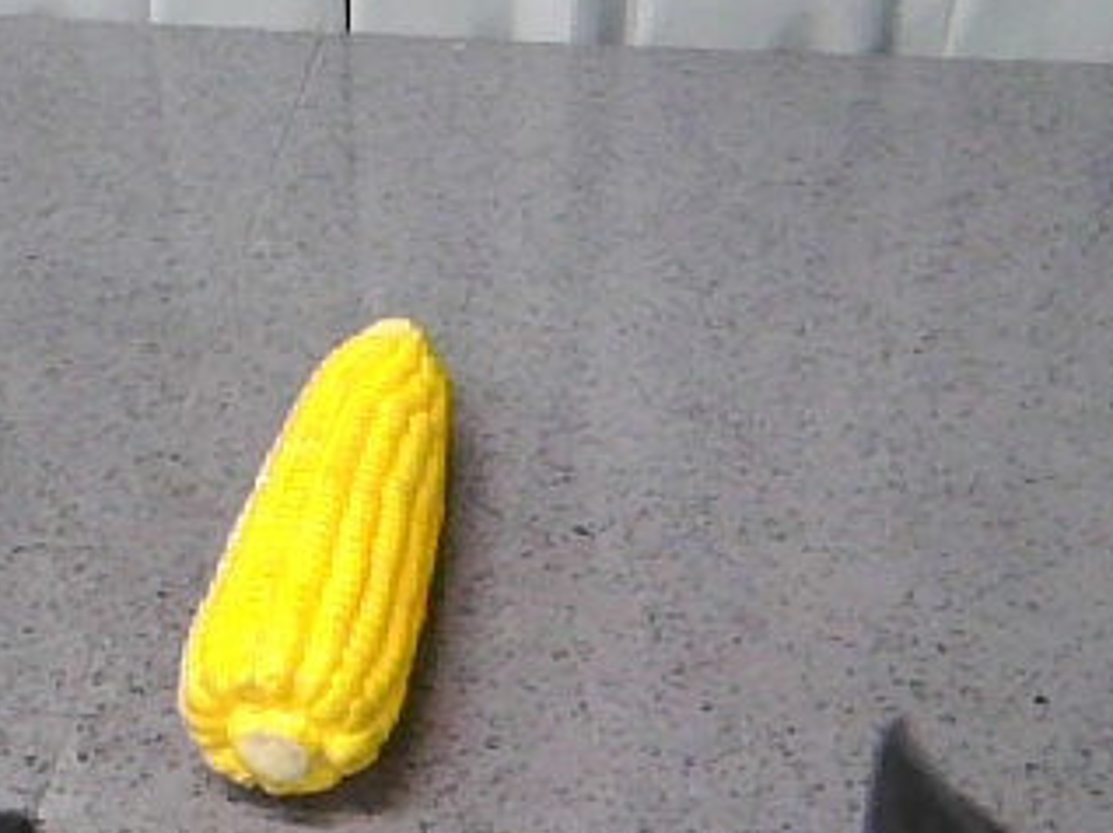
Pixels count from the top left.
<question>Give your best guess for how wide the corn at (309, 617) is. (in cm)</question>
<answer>I'd say 4.9cm.</answer>
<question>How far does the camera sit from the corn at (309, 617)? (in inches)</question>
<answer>15.1in from the camera.</answer>
